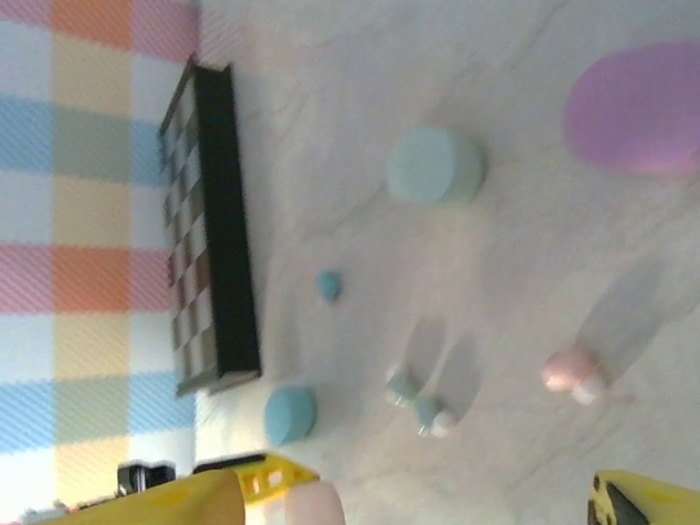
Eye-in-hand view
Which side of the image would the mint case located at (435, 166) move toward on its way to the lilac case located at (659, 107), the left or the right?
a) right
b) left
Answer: a
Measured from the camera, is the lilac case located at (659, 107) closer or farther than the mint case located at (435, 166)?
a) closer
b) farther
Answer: a
